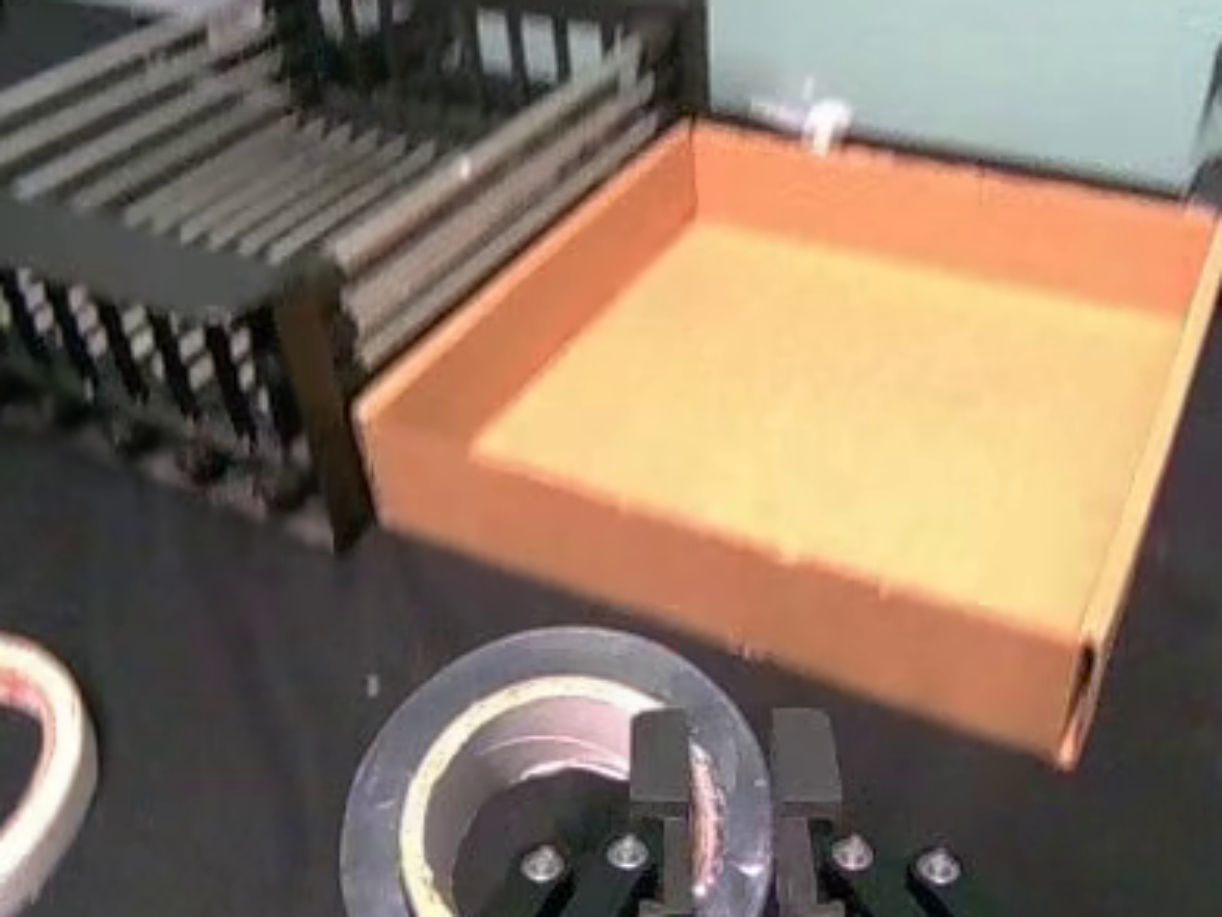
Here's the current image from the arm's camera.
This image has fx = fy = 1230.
How wide should I open the fingers to get around the brown box?
It measures about 199 millimetres.
Find the depth of the brown box.
388 millimetres or so.
